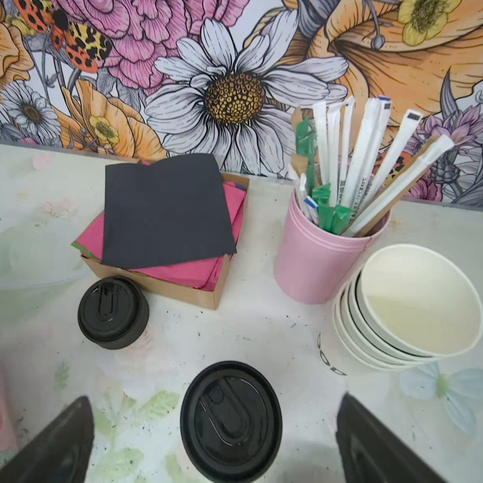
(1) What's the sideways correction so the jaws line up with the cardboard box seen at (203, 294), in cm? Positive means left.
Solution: 1.8
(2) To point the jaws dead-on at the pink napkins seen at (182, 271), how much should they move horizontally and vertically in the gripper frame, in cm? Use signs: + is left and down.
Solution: [4.9, 10.8]
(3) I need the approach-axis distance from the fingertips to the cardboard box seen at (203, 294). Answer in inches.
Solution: 9.4
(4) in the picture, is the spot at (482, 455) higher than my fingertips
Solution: no
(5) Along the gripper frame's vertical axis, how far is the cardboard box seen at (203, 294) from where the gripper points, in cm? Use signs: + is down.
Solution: 12.2
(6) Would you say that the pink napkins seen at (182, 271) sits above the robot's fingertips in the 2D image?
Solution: yes
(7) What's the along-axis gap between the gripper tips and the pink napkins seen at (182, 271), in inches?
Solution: 10.7
